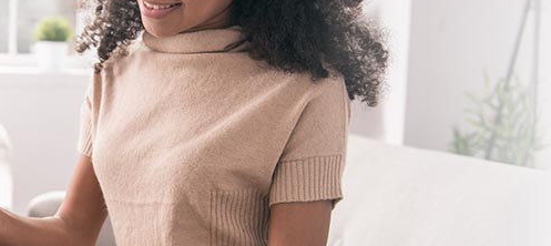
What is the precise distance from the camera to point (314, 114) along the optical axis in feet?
3.44

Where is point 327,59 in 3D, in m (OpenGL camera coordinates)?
(0.06, 0.07, -1.10)

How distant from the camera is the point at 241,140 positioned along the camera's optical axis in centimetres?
105

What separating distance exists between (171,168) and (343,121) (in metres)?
0.20

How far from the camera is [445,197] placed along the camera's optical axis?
63.9 inches

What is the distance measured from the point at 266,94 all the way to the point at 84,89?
2.77 m

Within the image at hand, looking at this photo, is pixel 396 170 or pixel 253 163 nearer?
pixel 253 163

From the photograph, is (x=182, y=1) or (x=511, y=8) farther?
(x=511, y=8)

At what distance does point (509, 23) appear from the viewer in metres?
2.51

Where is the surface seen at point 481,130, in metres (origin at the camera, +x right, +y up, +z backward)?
(0.56, -0.02, -2.62)

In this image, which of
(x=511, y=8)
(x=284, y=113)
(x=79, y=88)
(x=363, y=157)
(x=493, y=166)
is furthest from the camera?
(x=79, y=88)

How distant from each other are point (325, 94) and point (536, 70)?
4.61ft

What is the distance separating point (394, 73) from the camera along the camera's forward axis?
2821 millimetres

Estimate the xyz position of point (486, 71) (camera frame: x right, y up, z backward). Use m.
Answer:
(0.56, 0.14, -2.57)

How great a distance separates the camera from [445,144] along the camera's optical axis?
2.77 metres

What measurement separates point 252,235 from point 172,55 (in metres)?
0.24

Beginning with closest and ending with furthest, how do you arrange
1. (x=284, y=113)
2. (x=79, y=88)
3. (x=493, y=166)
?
(x=284, y=113), (x=493, y=166), (x=79, y=88)

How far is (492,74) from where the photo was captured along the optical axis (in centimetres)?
256

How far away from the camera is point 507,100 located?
249 cm

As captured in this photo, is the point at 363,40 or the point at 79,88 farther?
the point at 79,88

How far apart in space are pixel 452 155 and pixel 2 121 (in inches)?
93.9

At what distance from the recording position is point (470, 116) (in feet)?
8.88

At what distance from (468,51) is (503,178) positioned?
1.15m
